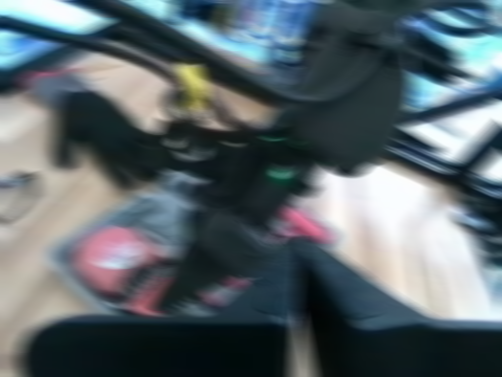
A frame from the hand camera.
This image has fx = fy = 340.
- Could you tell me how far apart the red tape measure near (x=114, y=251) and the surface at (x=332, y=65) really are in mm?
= 244
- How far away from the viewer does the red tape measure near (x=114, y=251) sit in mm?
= 312
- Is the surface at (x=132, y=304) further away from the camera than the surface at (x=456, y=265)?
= No.
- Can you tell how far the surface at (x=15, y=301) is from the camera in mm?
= 273
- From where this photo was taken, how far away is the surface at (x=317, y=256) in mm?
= 85
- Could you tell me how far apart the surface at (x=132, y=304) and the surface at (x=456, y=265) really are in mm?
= 455
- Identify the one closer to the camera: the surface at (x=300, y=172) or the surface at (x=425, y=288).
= surface at (x=300, y=172)
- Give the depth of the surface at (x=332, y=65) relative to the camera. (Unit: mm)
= 201
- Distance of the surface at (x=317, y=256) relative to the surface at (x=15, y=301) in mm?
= 290
